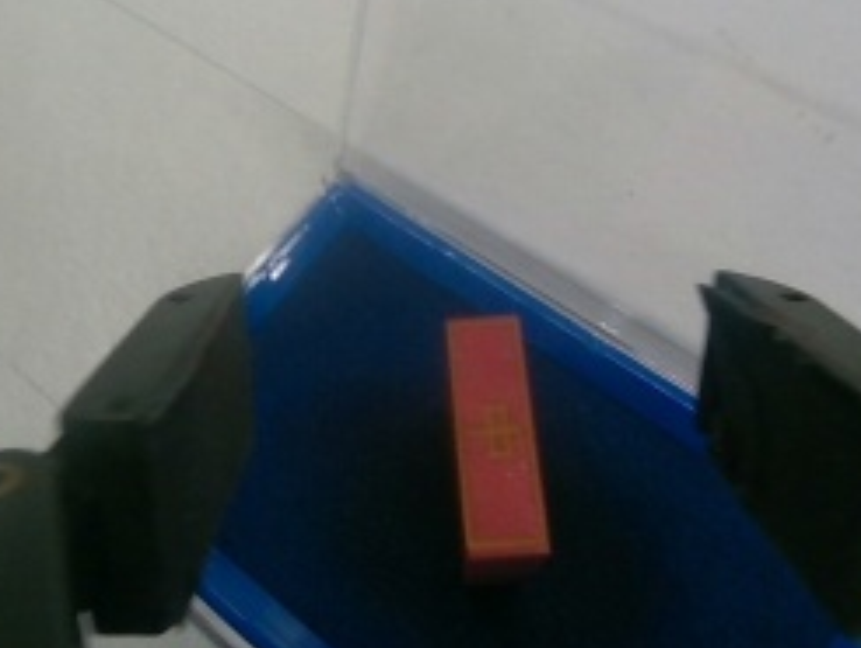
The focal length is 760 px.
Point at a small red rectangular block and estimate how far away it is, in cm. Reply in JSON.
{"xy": [498, 443], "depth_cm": 11.0}
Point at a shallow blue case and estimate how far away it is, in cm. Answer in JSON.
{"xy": [369, 373], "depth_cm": 15.0}
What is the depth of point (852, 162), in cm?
18.1
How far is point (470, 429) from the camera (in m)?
0.111
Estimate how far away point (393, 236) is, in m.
0.161
